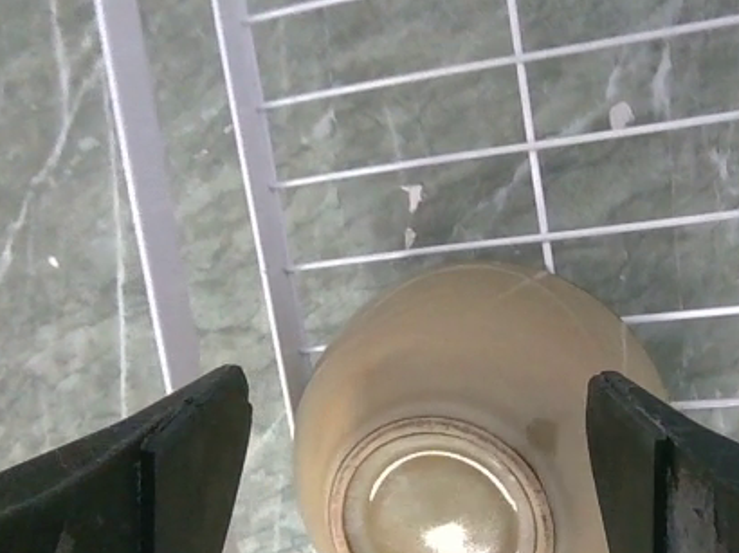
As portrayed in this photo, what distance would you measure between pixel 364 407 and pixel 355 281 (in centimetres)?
10.7

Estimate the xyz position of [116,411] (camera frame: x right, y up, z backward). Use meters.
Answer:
(-0.109, -0.059, -0.319)

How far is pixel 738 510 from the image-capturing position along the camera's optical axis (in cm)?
7.5

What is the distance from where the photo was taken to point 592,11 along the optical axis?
0.235m

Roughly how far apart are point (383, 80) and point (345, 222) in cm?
5.4

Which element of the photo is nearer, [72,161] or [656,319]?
[656,319]

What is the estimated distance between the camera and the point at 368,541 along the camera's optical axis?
166mm

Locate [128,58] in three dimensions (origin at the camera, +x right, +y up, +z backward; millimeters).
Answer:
(-57, 52, -176)

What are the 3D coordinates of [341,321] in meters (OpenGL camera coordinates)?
(-0.010, -0.018, -0.278)

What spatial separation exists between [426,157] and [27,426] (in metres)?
0.221

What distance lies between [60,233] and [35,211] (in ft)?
0.051

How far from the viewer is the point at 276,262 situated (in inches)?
8.95

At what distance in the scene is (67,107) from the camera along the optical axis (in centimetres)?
31.0

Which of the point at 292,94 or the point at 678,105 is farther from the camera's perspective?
the point at 292,94

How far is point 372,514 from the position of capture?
0.543 feet

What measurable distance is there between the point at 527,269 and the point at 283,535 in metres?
0.168

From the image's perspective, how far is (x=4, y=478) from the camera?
8.9cm

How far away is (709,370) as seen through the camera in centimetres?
23.3

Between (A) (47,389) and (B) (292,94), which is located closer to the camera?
(B) (292,94)

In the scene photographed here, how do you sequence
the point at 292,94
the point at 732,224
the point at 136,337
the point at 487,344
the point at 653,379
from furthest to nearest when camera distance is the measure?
the point at 136,337, the point at 292,94, the point at 732,224, the point at 653,379, the point at 487,344

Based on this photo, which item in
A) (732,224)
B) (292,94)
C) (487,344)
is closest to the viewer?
(487,344)

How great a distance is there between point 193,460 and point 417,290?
0.090 meters

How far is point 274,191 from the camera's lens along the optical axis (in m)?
0.231
